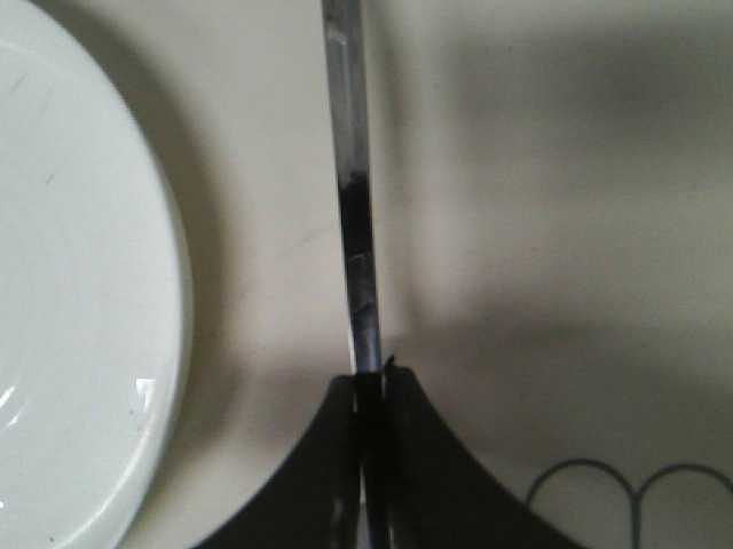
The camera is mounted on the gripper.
> how far away is the spot at [326, 217] from the camera in this shot
Answer in m. Answer in JSON.
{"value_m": 0.144}
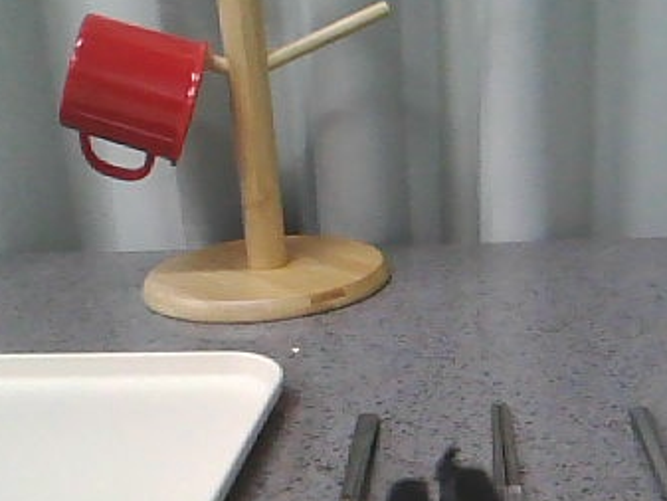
> how far away is the spot at [658, 347] from the camera in this shot
Answer in m. Answer in JSON.
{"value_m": 0.469}
